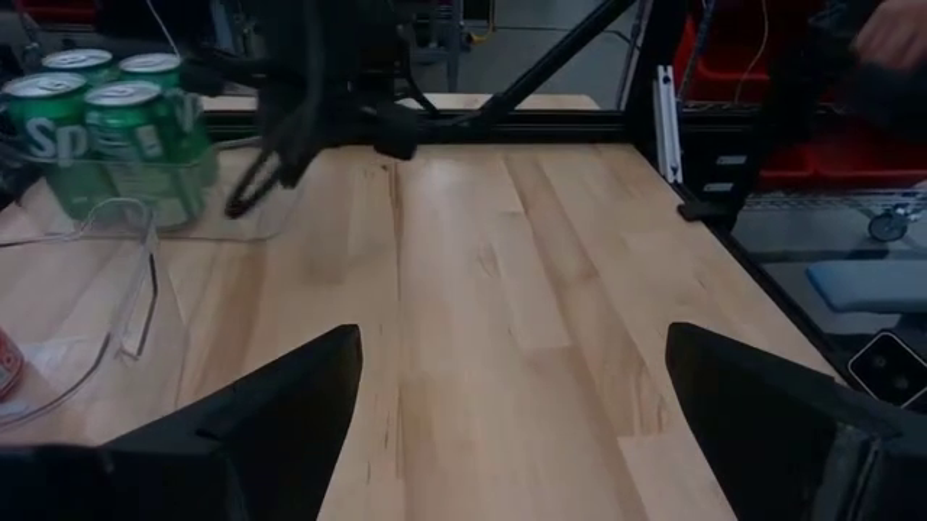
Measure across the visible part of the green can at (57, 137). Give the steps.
Real span ≈ 12.8 cm
Edge pixels: (41, 74), (79, 219)
Apparent span = sqrt((79 - 41)^2 + (219 - 74)^2) = 150 px
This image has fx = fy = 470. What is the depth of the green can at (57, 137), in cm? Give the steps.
Depth = focal length * real span / apparent span = 470 * 12.8 / 150 = 40.1 cm
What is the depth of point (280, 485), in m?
0.072
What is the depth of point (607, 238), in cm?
48.0
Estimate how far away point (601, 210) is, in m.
0.522
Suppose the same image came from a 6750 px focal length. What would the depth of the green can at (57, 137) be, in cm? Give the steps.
Depth = focal length * real span / apparent span = 6750 * 12.8 / 150 = 576.0 cm
